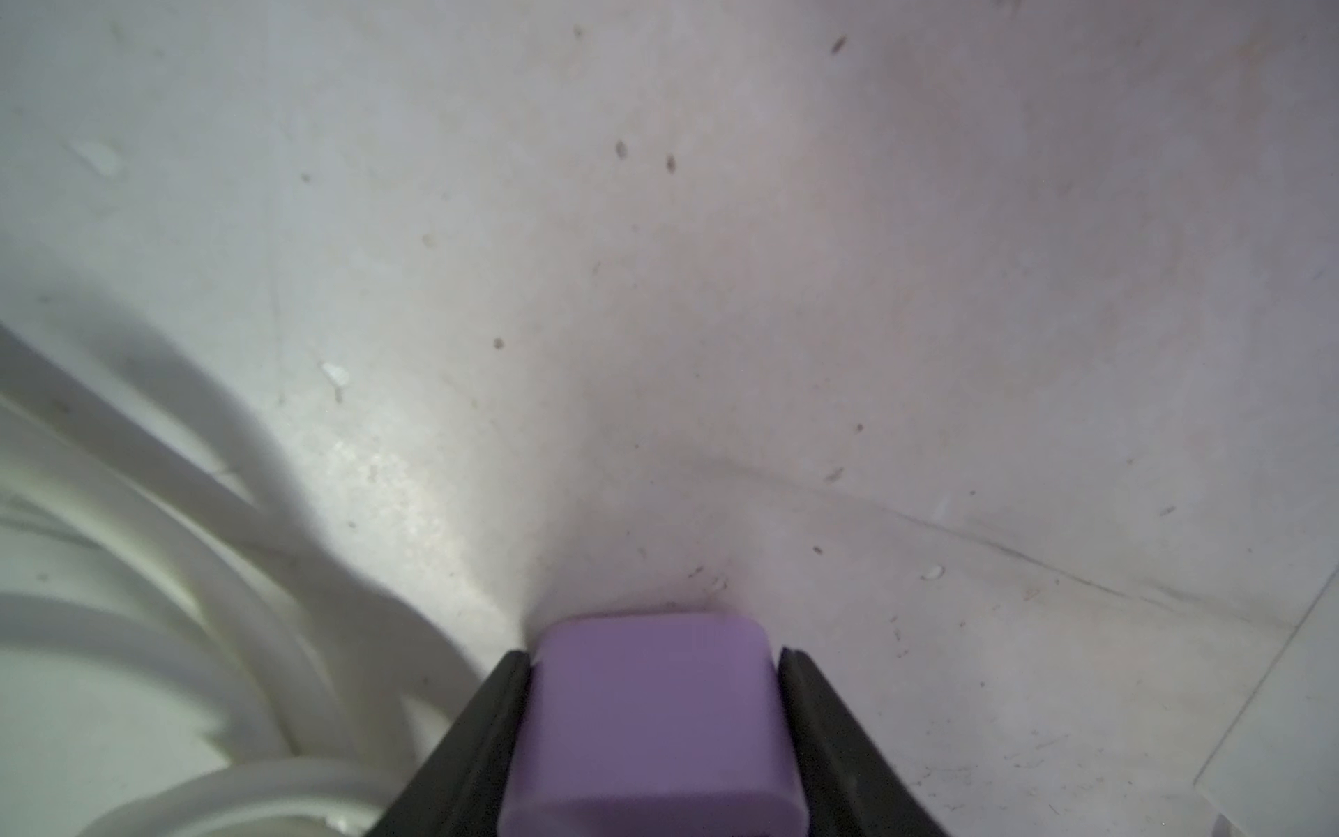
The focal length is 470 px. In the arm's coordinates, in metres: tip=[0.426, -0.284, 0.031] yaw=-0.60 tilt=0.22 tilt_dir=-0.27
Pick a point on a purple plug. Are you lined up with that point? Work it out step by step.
Purple plug: at (653, 732)
Where the gripper would land: (661, 678)
Offset right in the image ~ -0.005 m
Offset up in the image ~ 0.009 m, ignoring height (the point only appears below the landing spot because of the viewpoint)
Image right, in the arm's axes = (cos(yaw), sin(yaw)) = (cos(-0.60), sin(-0.60)) = (0.825, -0.565)
Image up, in the arm's axes = (-sin(yaw), cos(yaw)) = (0.565, 0.825)
Move = offset right * image right + offset up * image up = -0.005 * (0.825, -0.565) + 0.009 * (0.565, 0.825) = (0.001, 0.010) m
Target = tip + move = (0.426, -0.284) + (0.001, 0.010) = (0.427, -0.274) m
Length of the move = sqrt(0.001**2 + 0.010**2) = 0.010 m
Lined up (within 0.02 m)? 0.010 < 0.02, so yes
